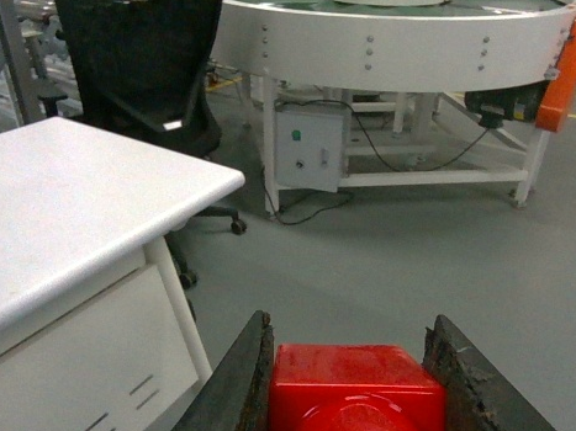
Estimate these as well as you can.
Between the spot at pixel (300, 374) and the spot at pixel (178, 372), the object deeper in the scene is the spot at pixel (178, 372).
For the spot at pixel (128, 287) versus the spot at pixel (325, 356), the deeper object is the spot at pixel (128, 287).
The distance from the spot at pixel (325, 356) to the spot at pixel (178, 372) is 89.2 centimeters.
